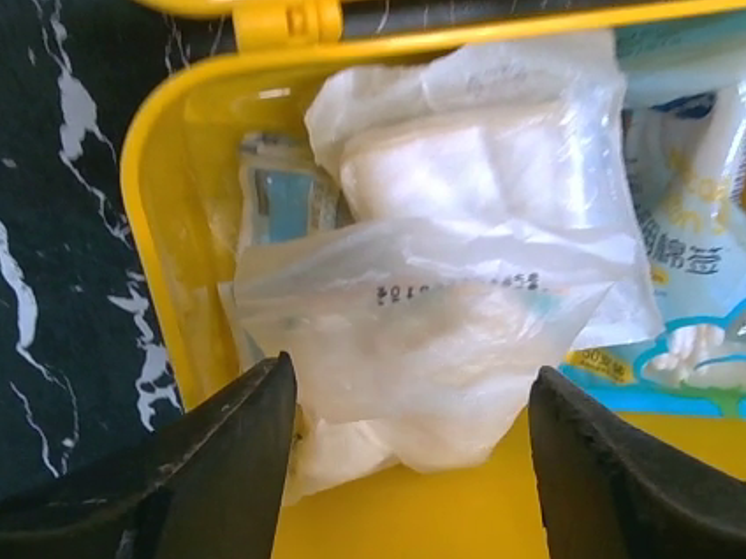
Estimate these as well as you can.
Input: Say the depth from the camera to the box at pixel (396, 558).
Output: 21 centimetres
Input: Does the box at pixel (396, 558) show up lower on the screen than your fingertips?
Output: yes
